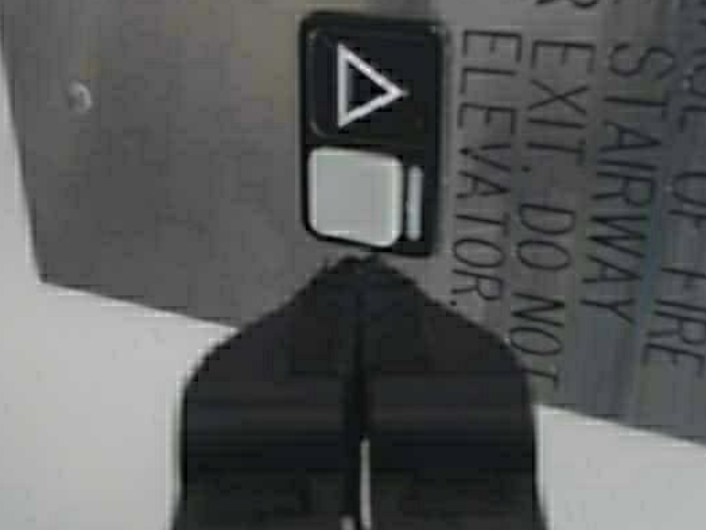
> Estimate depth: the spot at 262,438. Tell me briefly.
Somewhere near 151 mm.
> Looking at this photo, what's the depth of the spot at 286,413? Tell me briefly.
Looks like 142 mm.
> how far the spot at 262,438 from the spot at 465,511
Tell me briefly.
Somewhere around 37 mm.
